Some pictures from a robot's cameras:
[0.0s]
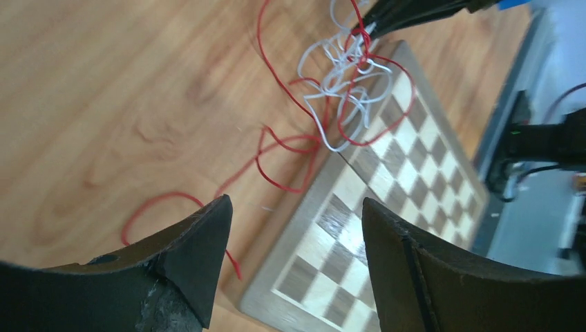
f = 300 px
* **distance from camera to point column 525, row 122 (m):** 0.54
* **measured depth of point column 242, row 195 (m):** 0.23
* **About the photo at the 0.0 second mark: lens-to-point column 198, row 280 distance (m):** 0.10
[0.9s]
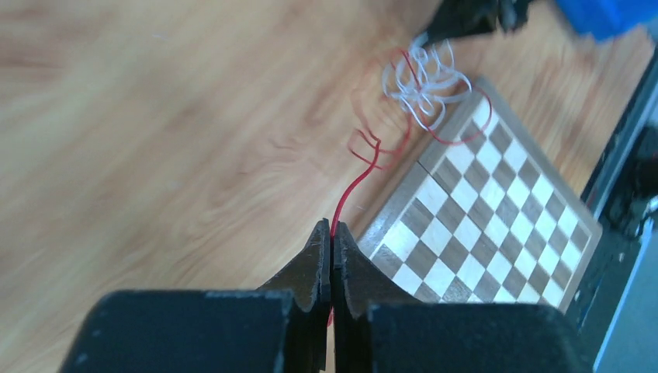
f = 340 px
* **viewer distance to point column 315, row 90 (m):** 0.33
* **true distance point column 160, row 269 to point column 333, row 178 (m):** 0.17
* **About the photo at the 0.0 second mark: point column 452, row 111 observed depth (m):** 0.41
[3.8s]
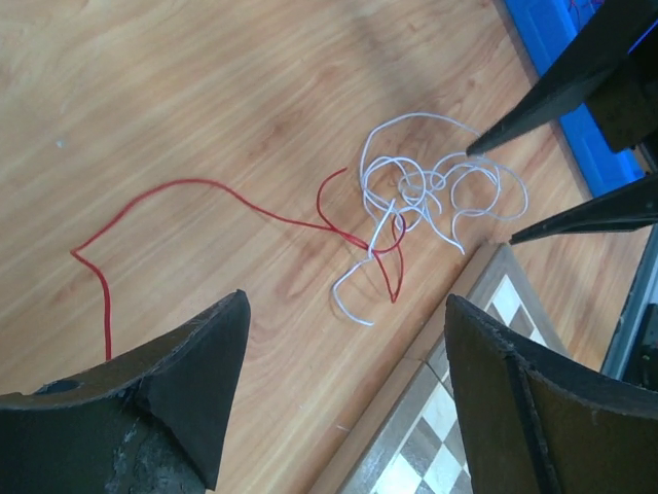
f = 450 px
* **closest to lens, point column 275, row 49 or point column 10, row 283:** point column 10, row 283
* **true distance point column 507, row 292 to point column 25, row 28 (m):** 0.37
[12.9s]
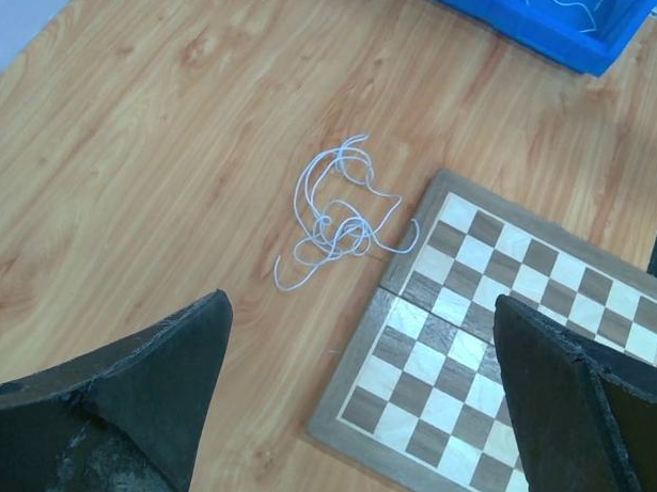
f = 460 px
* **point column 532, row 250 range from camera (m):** 0.45
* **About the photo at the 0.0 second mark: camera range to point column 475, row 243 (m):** 0.47
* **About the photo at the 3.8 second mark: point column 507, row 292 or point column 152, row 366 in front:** point column 152, row 366
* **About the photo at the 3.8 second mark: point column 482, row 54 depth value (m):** 0.44
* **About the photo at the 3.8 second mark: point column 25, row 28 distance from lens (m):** 0.22
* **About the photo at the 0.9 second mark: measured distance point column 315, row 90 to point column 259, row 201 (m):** 0.12
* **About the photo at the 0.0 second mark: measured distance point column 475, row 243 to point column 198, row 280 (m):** 0.49
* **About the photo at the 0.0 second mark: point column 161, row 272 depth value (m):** 0.07
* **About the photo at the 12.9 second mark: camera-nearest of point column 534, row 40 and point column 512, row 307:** point column 512, row 307
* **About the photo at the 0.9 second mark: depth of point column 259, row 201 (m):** 0.31
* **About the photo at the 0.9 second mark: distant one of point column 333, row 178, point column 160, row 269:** point column 333, row 178
